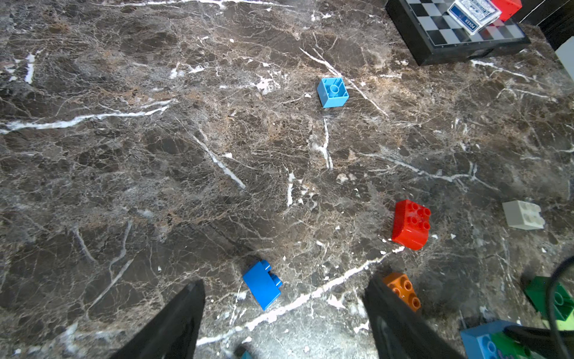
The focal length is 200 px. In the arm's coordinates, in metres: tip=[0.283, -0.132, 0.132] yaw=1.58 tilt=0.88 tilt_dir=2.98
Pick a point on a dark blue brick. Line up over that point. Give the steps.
Dark blue brick: at (262, 285)
Going straight down, the gripper lands at: (261, 276)
Offset right in the picture ≈ 0.002 m
Offset up in the picture ≈ -0.006 m
Picture right, in the arm's axes = (cos(yaw), sin(yaw)) = (cos(1.58), sin(1.58)) = (-0.009, 1.000)
Picture up, in the arm's axes = (-sin(yaw), cos(yaw)) = (-1.000, -0.009)
Move = offset right × picture right + offset up × picture up = 0.002 × (-0.009, 1.000) + (-0.006) × (-1.000, -0.009) = (0.006, 0.002) m
Target = tip + move = (0.283, -0.132) + (0.006, 0.002) = (0.289, -0.130) m
Length of the move = √(0.006² + 0.002²) = 0.006 m
Lined up to begin with (within 0.02 m)? 0.006 < 0.02, so yes
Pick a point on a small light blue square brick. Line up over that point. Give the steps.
Small light blue square brick: at (333, 91)
Going straight down, the gripper lands at: (261, 276)
Offset right in the picture ≈ 0.089 m
Offset up in the picture ≈ 0.210 m
Picture right, in the arm's axes = (cos(yaw), sin(yaw)) = (cos(1.58), sin(1.58)) = (-0.009, 1.000)
Picture up, in the arm's axes = (-sin(yaw), cos(yaw)) = (-1.000, -0.009)
Move = offset right × picture right + offset up × picture up = 0.089 × (-0.009, 1.000) + 0.210 × (-1.000, -0.009) = (-0.211, 0.087) m
Target = tip + move = (0.283, -0.132) + (-0.211, 0.087) = (0.072, -0.045) m
Length of the move = √((-0.211)² + 0.087²) = 0.228 m
Lined up to begin with (within 0.02 m)? 0.228 ≥ 0.02, so no
